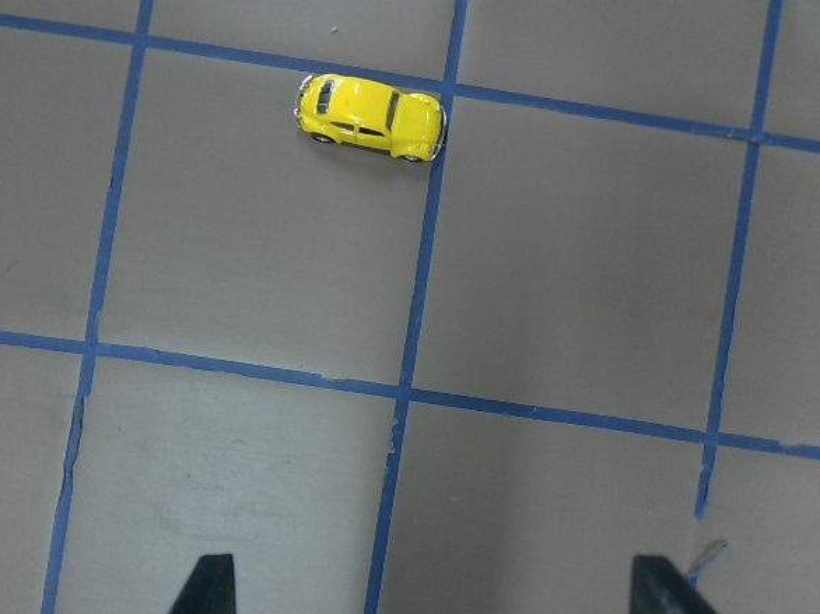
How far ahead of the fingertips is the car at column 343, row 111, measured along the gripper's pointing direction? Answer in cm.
32.4 cm in the pointing direction.
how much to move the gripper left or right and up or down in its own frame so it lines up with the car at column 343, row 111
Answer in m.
Move the gripper 0.039 m to the left and 0.184 m up.
